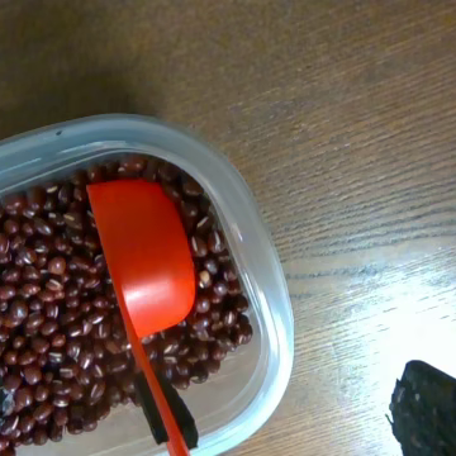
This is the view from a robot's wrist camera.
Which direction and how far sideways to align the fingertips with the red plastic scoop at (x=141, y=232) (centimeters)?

2.2 centimeters to the left

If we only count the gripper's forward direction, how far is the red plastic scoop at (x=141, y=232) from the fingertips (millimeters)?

56 millimeters

